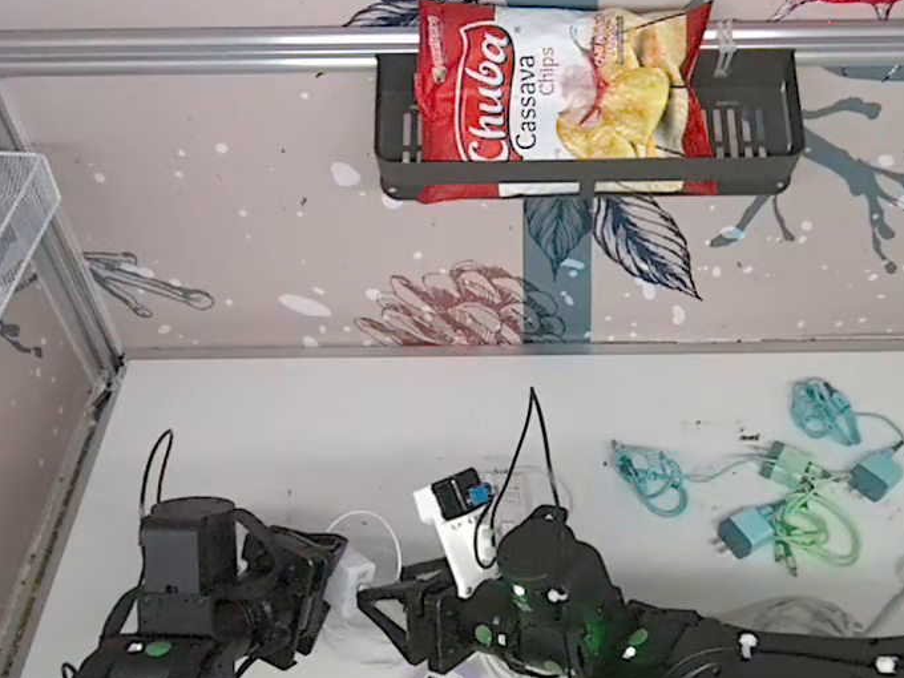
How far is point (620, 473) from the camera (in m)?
1.11
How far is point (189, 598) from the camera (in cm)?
65.0
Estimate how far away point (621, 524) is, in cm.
106.8
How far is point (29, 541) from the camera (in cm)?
112.2
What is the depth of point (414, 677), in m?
0.94
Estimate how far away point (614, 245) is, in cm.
119.8
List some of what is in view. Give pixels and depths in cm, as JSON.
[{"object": "teal coiled cable", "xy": [654, 475], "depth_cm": 110.8}]
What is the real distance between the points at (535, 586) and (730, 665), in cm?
13.5
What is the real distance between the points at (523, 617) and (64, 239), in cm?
80.3
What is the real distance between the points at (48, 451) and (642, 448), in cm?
72.4
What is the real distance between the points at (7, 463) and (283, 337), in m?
0.36
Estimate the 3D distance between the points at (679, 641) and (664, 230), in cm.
66.2
